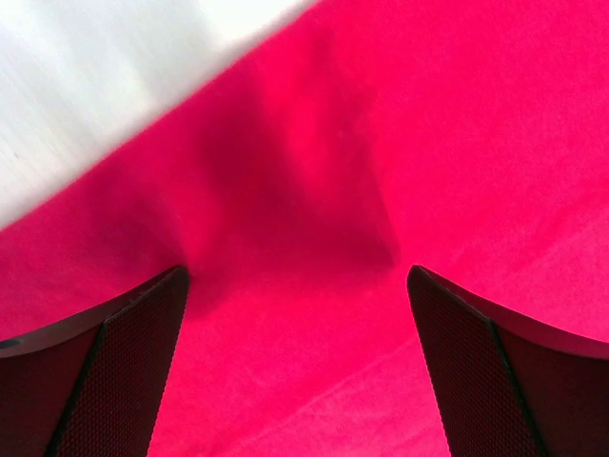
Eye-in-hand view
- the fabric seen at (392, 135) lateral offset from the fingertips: right 3.6 centimeters
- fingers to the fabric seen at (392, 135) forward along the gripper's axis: 3.4 centimeters
